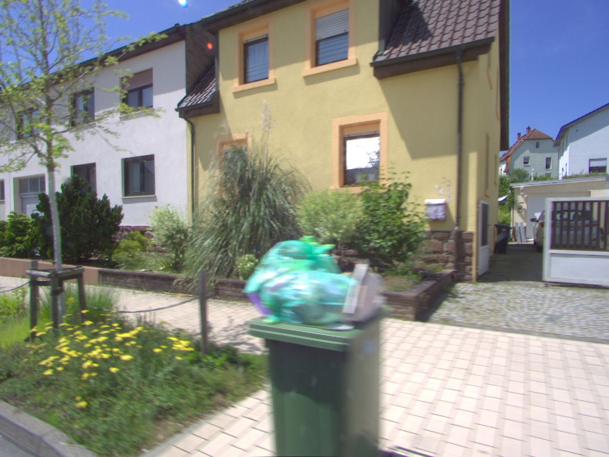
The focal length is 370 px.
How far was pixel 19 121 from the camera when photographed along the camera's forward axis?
4.01 metres

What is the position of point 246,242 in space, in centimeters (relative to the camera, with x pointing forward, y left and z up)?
(733, 115, -26)

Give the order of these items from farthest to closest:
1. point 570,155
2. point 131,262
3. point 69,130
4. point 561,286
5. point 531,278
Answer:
1. point 570,155
2. point 131,262
3. point 531,278
4. point 561,286
5. point 69,130

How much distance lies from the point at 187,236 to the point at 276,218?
2399mm

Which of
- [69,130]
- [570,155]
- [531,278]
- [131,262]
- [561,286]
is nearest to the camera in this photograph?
[69,130]

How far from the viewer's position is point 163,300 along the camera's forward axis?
7.25m

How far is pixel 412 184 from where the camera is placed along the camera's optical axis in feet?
27.0

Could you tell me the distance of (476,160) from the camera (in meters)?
7.59

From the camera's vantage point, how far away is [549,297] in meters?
6.40

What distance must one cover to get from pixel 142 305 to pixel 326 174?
16.5 ft

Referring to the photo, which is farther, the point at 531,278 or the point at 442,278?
the point at 531,278

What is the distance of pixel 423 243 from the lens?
6.58 meters

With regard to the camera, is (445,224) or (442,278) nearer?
(442,278)

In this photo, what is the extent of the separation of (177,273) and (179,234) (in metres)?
0.87

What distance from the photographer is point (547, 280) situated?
7.10 m

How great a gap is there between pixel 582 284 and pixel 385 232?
12.4 ft

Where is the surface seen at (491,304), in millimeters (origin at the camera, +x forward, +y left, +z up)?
(6093, -3030, -1187)

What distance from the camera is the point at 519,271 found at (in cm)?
903

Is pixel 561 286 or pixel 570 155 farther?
pixel 570 155

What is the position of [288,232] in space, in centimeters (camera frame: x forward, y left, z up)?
(773, 34, -7)

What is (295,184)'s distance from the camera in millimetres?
8781

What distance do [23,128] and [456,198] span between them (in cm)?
727

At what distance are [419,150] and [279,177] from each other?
309cm
